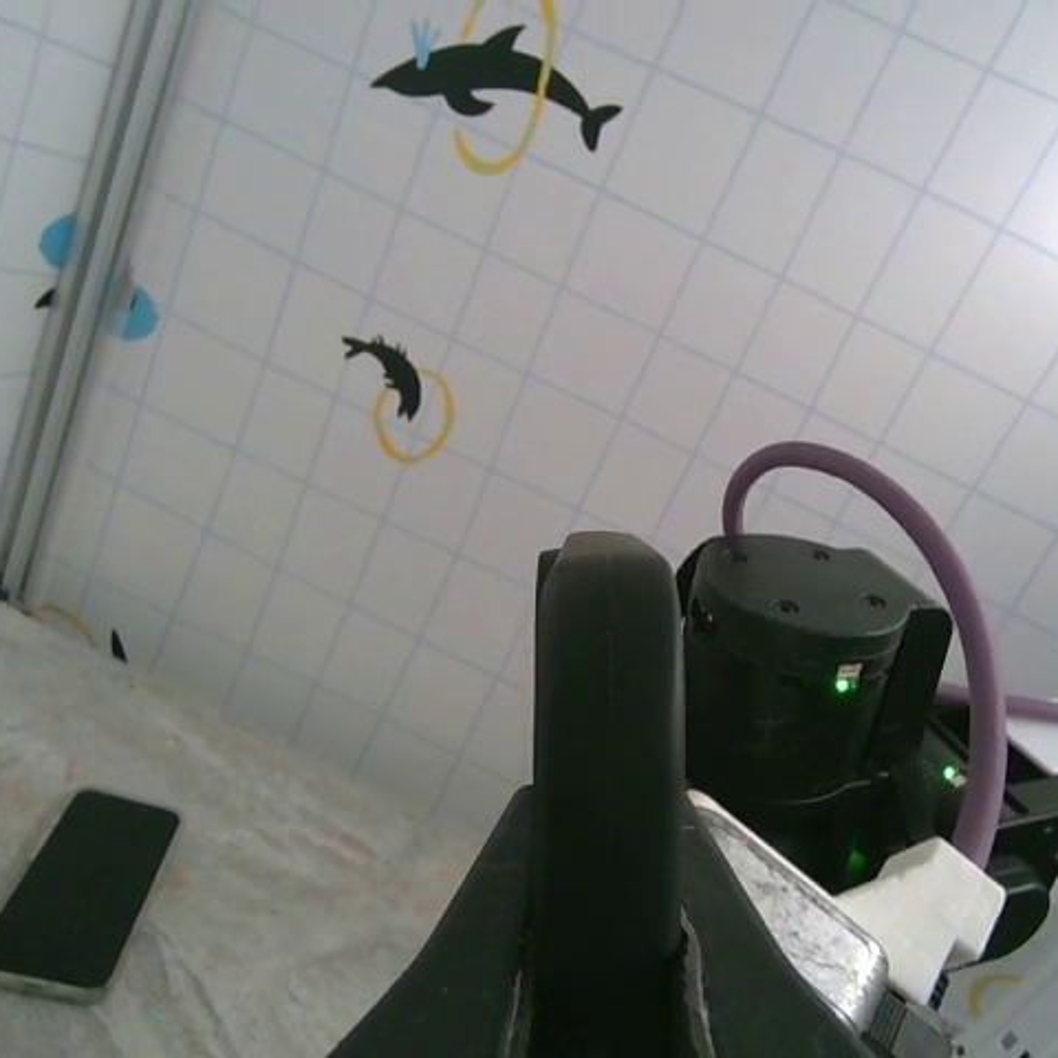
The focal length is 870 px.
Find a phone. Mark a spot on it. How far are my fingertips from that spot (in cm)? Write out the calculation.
Where the fingertips would meet: pixel (598, 830), depth: about 9.6 cm
Phone: pixel (56, 935), depth: about 47.9 cm
Ahead = object depth - fingertip depth = 47.9 - 9.6 = 38.3 cm
Right of the fingertips: about -29.8 cm
Down from the fingertips: about 19.2 cm
Distance = sqrt(ahead^2 + right^2 + down^2) = sqrt(38.3^2 + (-29.8)^2 + 19.2^2) = 52.2 cm
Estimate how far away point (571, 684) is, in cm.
6.7
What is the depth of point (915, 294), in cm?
65.2
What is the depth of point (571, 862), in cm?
6.5
